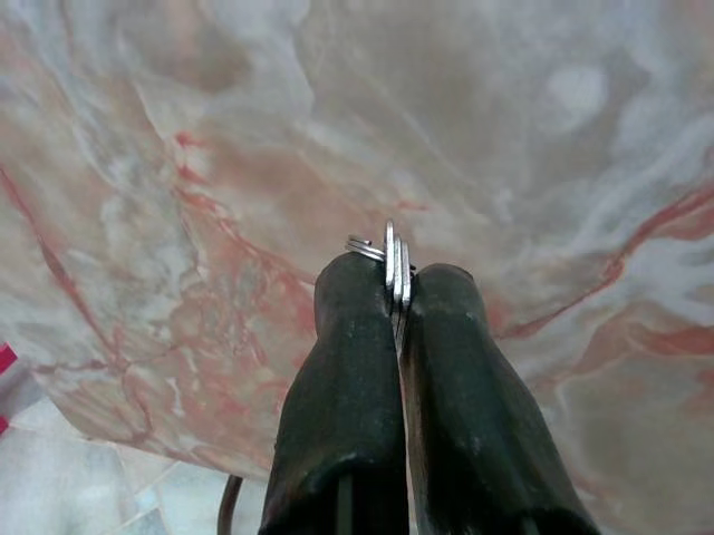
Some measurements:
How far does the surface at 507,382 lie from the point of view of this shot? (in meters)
Somewhere near 0.066 meters.

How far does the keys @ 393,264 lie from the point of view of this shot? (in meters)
Somewhere near 0.092 meters.

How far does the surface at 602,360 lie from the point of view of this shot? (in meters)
Somewhere near 0.294 meters.

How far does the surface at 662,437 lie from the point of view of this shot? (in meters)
Somewhere near 0.329 meters.

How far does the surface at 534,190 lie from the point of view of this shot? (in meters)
Somewhere near 0.231 meters.

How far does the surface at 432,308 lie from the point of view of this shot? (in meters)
Somewhere near 0.080 meters.

